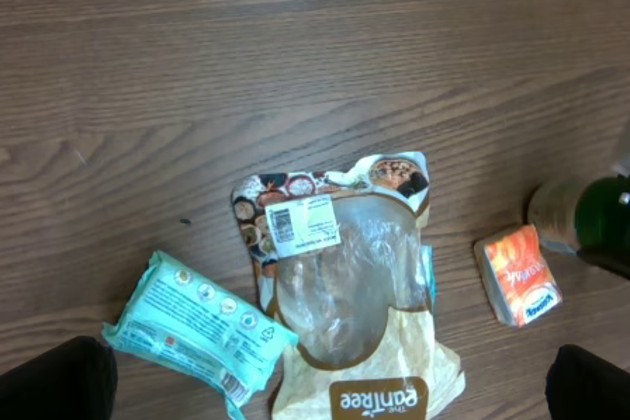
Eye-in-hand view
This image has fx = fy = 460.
how far the green packet from gripper fingers
Answer in a sentence. -> The gap between the jaw tips and the green packet is about 252 mm.
For alignment with the orange box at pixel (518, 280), what lateral step should the arm take? Answer in a sentence. -> With respect to the gripper tips, the lateral displacement of the orange box is 159 mm to the right.
Report the distance the orange box lies ahead of the fingertips along the gripper's heading. Answer in a sentence. -> To be level with the orange box, the gripper must still advance 243 mm.
